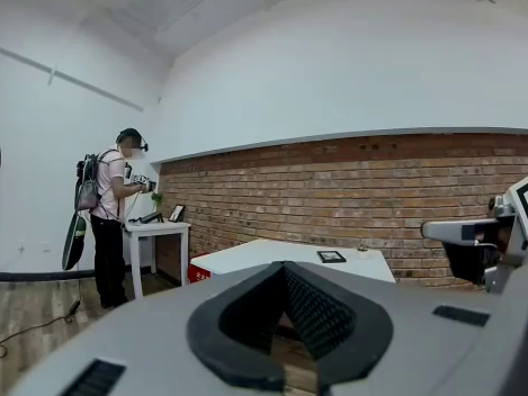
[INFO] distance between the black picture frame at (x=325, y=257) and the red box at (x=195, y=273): 105.2 centimetres
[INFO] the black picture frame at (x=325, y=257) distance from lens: 74.9 centimetres
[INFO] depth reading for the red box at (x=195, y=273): 115.0 centimetres
